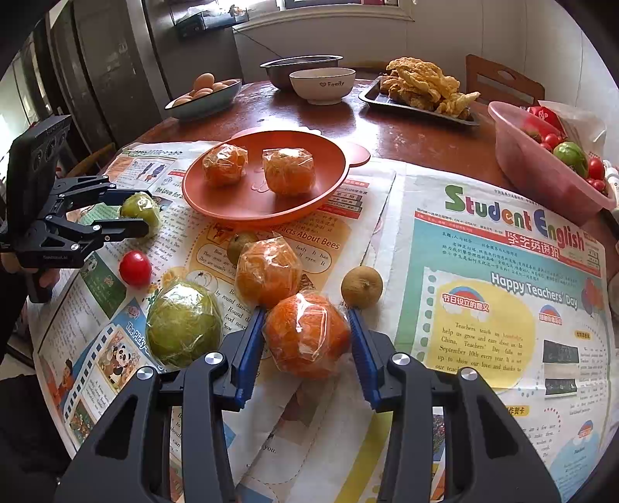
How far off is the red tomato located at (134,268) from the steel bowl located at (300,64)? (in meters) Answer in JSON.
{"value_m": 0.45}
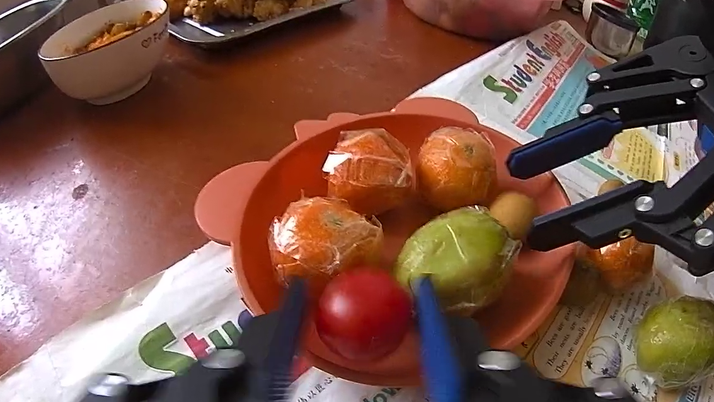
How far off is the red tomato located at (362,312) from the orange plate located at (258,195)? (in meters) Answer in JSON.
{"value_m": 0.08}
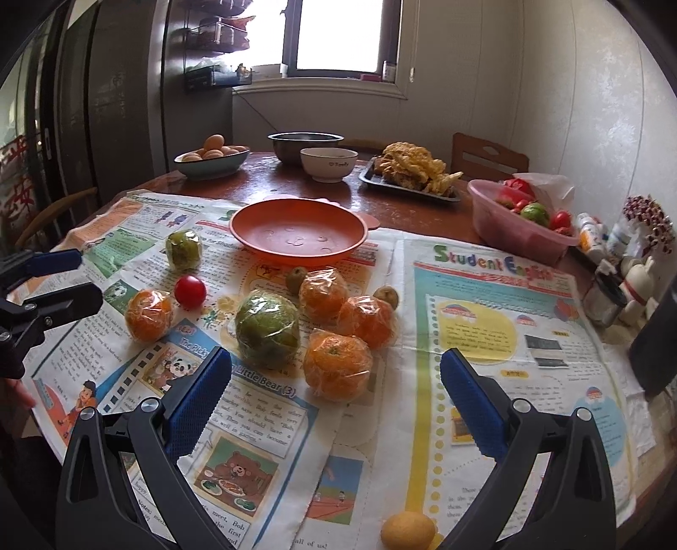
How far off is the orange plate located at (298,233) from the newspaper located at (486,296)? (in meters) Answer in JSON.
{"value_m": 0.23}
